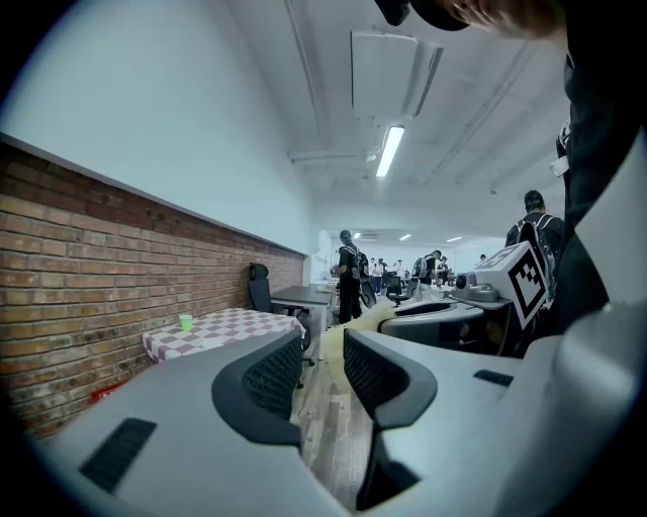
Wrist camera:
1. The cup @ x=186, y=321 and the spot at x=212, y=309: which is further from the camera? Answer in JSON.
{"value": "spot at x=212, y=309"}
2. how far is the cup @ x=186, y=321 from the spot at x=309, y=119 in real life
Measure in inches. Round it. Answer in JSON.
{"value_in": 107}
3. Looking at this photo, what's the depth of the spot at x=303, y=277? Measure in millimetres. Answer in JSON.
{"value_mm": 3768}
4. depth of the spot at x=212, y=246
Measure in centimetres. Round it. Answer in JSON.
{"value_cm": 104}
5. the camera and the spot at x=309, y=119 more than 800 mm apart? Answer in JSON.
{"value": true}
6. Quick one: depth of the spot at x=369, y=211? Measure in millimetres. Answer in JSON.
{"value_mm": 3653}
